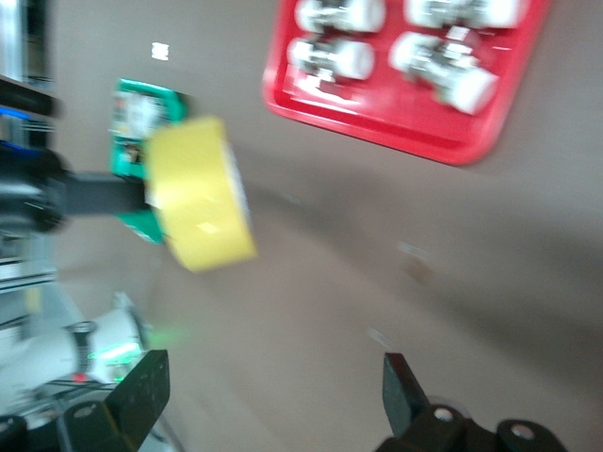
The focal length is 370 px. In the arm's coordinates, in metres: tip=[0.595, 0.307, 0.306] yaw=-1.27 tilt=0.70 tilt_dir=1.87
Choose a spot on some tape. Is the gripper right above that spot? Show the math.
Tape: at (198, 193)
Spot straight below the gripper: (473, 255)
Gap right in the image ≈ -0.099 m
Gap up in the image ≈ 0.074 m
Image right, in the arm's axes = (cos(yaw), sin(yaw)) = (cos(-1.27), sin(-1.27)) = (0.296, -0.955)
Image up, in the arm's axes = (-sin(yaw), cos(yaw)) = (0.955, 0.296)
Move = gap right × image right + gap up × image up = -0.099 × (0.296, -0.955) + 0.074 × (0.955, 0.296) = (0.041, 0.116) m
Target = tip + move = (0.595, 0.307) + (0.041, 0.116) = (0.636, 0.423) m
Length of the move = √(0.041² + 0.116²) = 0.123 m
Lined up (within 0.02 m)? 0.123 ≥ 0.02, so no
